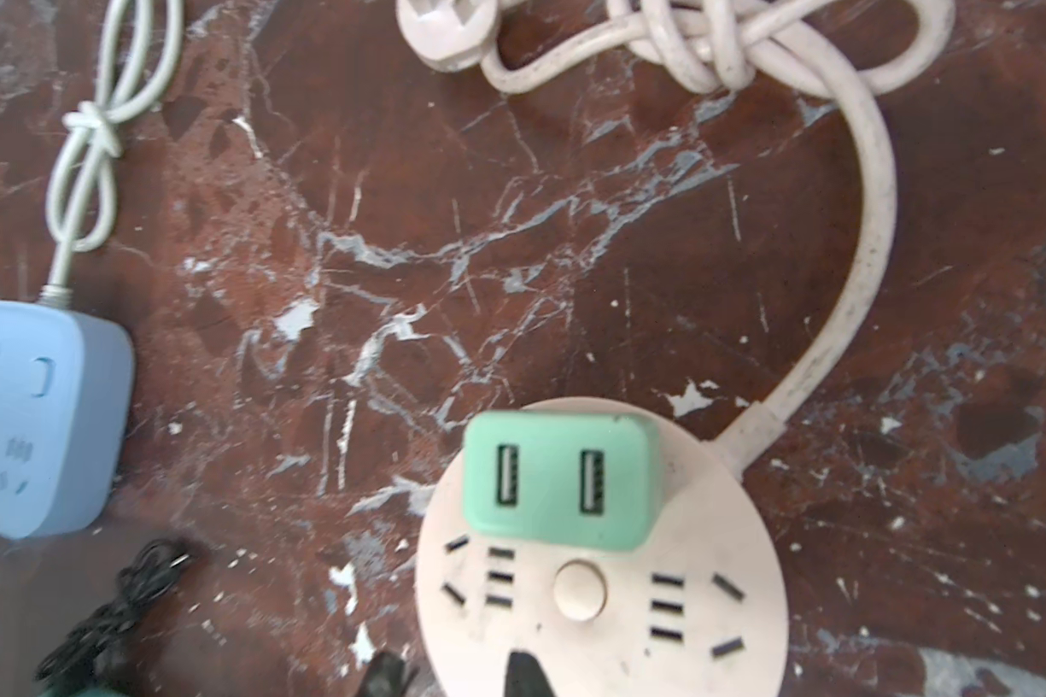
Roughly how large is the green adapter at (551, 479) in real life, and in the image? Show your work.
Physical size ~ 4.1 cm
Opposite edges: (463, 477), (660, 483)
Size in the image = sqrt((660 - 463)**2 + (483 - 477)**2) = 197 px
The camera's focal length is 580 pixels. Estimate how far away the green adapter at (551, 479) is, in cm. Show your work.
Depth = focal length * physical size / size in the image = 580 * 4.1 / 197 = 12.1 cm
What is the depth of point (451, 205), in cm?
22.5
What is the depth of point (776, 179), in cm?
18.0
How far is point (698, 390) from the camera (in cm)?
18.1
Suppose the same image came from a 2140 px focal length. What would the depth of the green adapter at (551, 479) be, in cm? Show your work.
Depth = focal length * physical size / size in the image = 2140 * 4.1 / 197 = 44.5 cm
